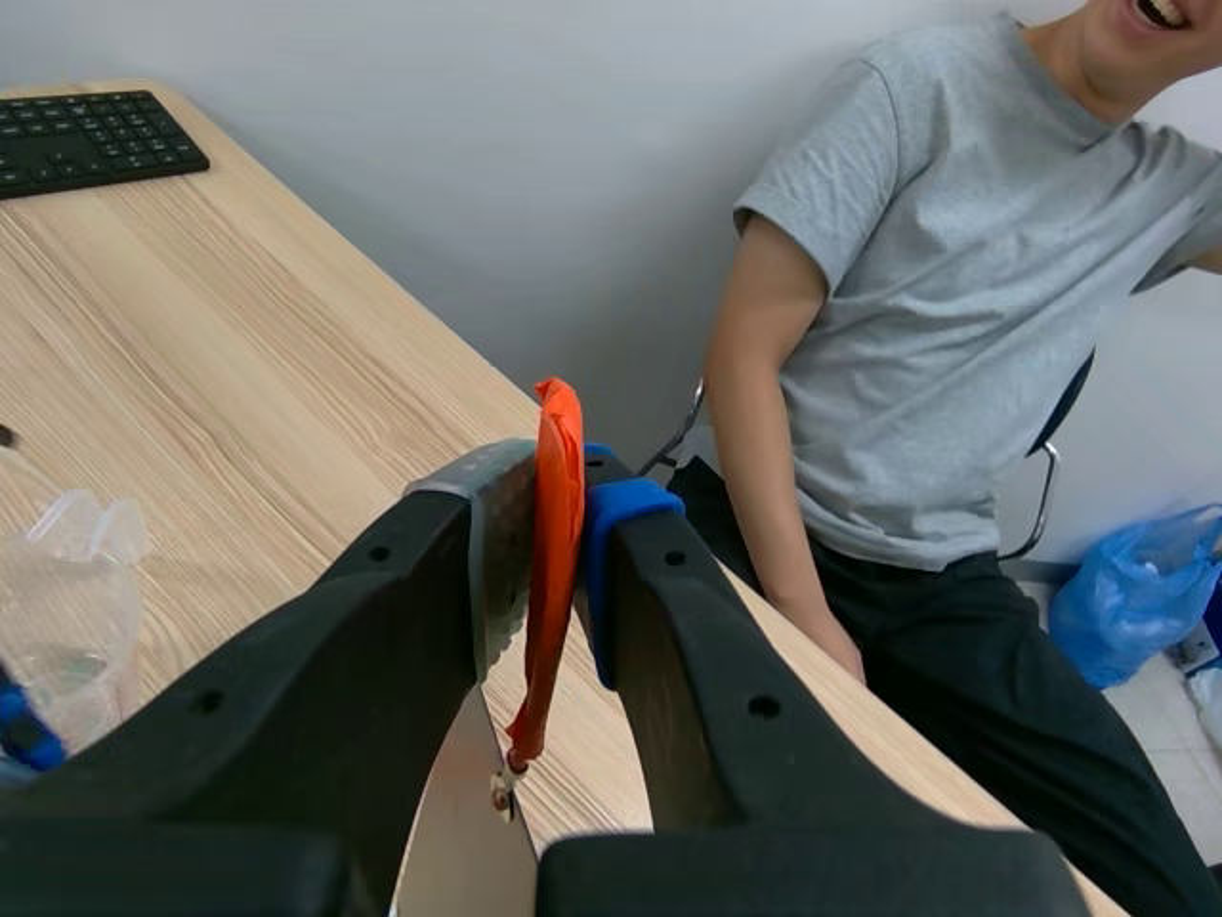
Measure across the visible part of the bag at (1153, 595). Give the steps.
Physical span ≈ 25.0 cm
Edge pixels: (1110, 536), (1184, 636)
Apparent span = sqrt((1184 - 1110)^2 + (636 - 536)^2) = 124 px
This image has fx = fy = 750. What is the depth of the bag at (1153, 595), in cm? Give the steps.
Depth = focal length * physical span / apparent span = 750 * 25.0 / 124 = 151.2 cm
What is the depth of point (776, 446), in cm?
75.0
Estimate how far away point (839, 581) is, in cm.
81.0
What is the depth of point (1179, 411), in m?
1.275
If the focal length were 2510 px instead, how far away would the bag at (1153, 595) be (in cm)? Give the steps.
Depth = focal length * physical span / apparent span = 2510 * 25.0 / 124 = 506.0 cm
